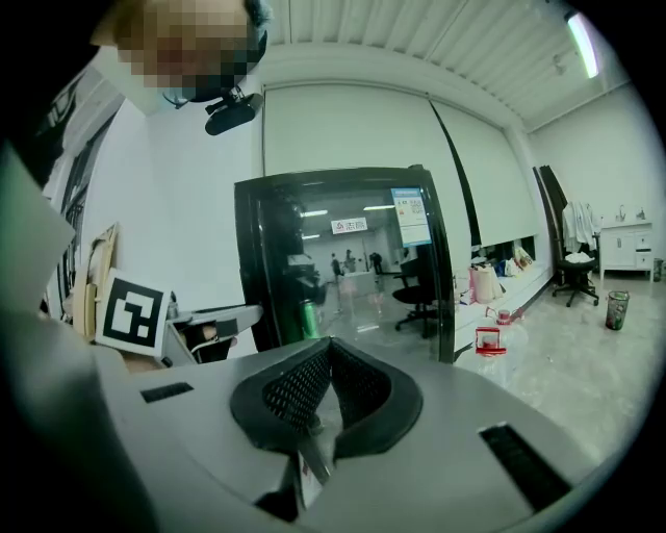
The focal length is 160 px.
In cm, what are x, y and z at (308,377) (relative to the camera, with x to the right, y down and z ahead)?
(-1.5, 6.7, 7.9)

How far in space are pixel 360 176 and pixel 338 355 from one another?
0.914 ft

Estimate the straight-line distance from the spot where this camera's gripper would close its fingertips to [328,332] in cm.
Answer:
16.0

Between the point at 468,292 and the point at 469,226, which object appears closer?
the point at 468,292

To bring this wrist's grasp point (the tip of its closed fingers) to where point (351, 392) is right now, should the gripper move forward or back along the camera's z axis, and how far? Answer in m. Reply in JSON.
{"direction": "back", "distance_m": 0.026}

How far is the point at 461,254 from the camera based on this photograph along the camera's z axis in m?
1.203

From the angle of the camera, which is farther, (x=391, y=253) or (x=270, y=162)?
(x=270, y=162)

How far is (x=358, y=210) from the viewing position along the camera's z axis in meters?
0.264

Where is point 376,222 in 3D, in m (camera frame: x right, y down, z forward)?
(0.074, -0.072, 0.268)

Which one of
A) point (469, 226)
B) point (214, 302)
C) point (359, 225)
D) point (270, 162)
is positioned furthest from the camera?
point (469, 226)

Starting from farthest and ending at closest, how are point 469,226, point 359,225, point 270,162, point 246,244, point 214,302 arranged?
1. point 469,226
2. point 270,162
3. point 214,302
4. point 359,225
5. point 246,244

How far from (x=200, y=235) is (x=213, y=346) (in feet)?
3.174

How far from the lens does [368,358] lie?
0.078 meters

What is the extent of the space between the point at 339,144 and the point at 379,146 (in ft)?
1.089

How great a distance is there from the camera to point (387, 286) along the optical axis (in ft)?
0.892

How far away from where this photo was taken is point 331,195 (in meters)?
0.258

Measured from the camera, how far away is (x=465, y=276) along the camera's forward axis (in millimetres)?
1045

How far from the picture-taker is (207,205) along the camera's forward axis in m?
0.794

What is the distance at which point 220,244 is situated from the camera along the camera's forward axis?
808 millimetres

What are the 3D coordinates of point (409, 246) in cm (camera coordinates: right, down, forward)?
(14.0, -3.1, 27.5)

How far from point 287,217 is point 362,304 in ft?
0.641

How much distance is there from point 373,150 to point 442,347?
1.351 meters

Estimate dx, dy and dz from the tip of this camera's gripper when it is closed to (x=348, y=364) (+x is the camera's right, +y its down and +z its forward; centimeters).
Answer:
(1.5, 0.9, -2.2)

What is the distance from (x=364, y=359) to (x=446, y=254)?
0.298m

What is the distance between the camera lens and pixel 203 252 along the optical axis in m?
0.795

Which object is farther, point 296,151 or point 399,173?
point 296,151

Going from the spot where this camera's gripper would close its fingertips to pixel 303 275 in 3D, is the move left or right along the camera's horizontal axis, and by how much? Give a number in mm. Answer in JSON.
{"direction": "left", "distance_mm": 43}
